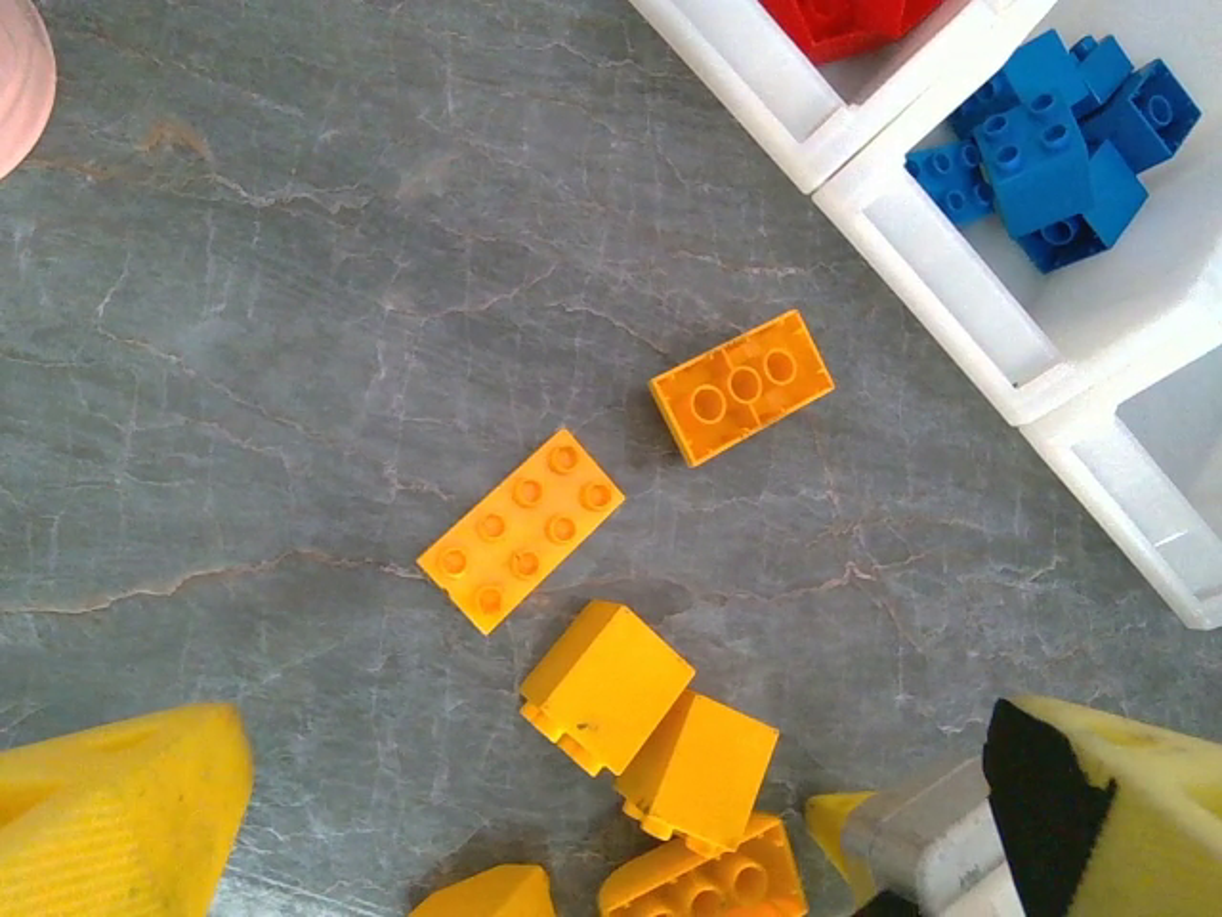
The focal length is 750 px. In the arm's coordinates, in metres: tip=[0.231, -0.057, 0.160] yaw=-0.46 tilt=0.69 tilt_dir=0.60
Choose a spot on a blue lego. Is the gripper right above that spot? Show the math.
Blue lego: at (1152, 115)
Going straight down, the gripper lands at: (436, 633)
Offset right in the image ≈ 0.279 m
Offset up in the image ≈ 0.202 m
Image right, in the arm's axes = (cos(yaw), sin(yaw)) = (cos(-0.46), sin(-0.46)) = (0.896, -0.444)
Image up, in the arm's axes = (-sin(yaw), cos(yaw)) = (0.444, 0.896)
Move = offset right × image right + offset up × image up = 0.279 × (0.896, -0.444) + 0.202 × (0.444, 0.896) = (0.340, 0.057) m
New position = tip + move = (0.231, -0.057) + (0.340, 0.057) = (0.571, 0.000) m
Distance to move = √(0.340² + 0.057²) = 0.345 m
Lined up (within 0.02 m)? 0.345 ≥ 0.02, so no
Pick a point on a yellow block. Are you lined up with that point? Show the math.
Yellow block: at (694, 782)
Going straight down, the gripper lands at: (436, 633)
Offset right in the image ≈ 0.072 m
Offset up in the image ≈ -0.044 m
Image right, in the arm's axes = (cos(yaw), sin(yaw)) = (cos(-0.46), sin(-0.46)) = (0.896, -0.444)
Image up, in the arm's axes = (-sin(yaw), cos(yaw)) = (0.444, 0.896)
Move = offset right × image right + offset up × image up = 0.072 × (0.896, -0.444) + (-0.044) × (0.444, 0.896) = (0.045, -0.071) m
New position = tip + move = (0.231, -0.057) + (0.045, -0.071) = (0.276, -0.128) m
Distance to move = √(0.045² + (-0.071)²) = 0.084 m
Lined up (within 0.02 m)? 0.084 ≥ 0.02, so no
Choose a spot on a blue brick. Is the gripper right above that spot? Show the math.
Blue brick: at (1089, 234)
Going straight down, the gripper lands at: (436, 633)
Offset right in the image ≈ 0.261 m
Offset up in the image ≈ 0.155 m
Image right, in the arm's axes = (cos(yaw), sin(yaw)) = (cos(-0.46), sin(-0.46)) = (0.896, -0.444)
Image up, in the arm's axes = (-sin(yaw), cos(yaw)) = (0.444, 0.896)
Move = offset right × image right + offset up × image up = 0.261 × (0.896, -0.444) + 0.155 × (0.444, 0.896) = (0.303, 0.023) m
New position = tip + move = (0.231, -0.057) + (0.303, 0.023) = (0.534, -0.034) m
Distance to move = √(0.303² + 0.023²) = 0.304 m
Lined up (within 0.02 m)? 0.304 ≥ 0.02, so no
